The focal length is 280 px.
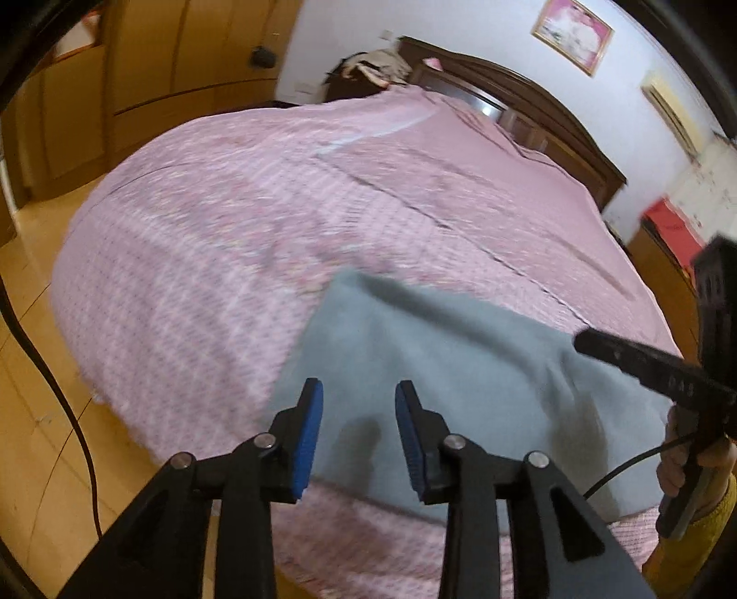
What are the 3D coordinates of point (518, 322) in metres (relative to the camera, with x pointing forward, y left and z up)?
(0.219, -0.142, -0.007)

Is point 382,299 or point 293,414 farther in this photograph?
point 382,299

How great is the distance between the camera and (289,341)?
0.570 feet

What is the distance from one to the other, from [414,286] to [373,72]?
1.91 m

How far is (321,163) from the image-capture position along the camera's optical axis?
0.927ft

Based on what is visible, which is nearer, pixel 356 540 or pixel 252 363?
pixel 356 540

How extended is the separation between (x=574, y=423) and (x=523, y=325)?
0.10 metres

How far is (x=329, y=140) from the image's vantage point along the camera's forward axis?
0.34 m

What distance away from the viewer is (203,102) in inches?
49.31

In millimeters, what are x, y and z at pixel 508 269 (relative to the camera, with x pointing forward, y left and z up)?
(278, -168, 50)

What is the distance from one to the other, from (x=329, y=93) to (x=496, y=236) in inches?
76.02

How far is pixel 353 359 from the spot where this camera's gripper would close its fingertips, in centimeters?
4.1

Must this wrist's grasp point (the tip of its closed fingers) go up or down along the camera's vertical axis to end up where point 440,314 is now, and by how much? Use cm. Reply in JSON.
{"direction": "up", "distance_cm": 3.5}

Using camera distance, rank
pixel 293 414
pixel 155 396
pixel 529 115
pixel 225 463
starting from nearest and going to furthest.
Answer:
pixel 225 463 < pixel 293 414 < pixel 155 396 < pixel 529 115

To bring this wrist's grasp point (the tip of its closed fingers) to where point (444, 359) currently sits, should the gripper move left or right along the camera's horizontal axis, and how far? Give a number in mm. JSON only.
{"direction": "right", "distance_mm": 59}

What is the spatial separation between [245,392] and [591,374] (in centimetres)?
31.0

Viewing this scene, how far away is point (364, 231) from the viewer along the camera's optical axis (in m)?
0.24

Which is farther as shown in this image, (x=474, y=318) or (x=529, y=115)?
(x=529, y=115)

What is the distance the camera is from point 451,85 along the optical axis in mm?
1451

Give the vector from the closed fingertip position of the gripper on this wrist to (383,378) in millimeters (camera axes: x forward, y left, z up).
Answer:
(34, -16, -3)

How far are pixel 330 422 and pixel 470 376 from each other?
96 mm

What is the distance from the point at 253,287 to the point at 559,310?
1.061 ft

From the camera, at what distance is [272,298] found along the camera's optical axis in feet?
0.61

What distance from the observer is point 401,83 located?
4.647 feet

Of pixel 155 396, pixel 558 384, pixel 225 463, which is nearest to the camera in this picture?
pixel 225 463

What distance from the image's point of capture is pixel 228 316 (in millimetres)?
173

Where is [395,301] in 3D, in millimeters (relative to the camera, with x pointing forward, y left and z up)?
(203, -28, 9)
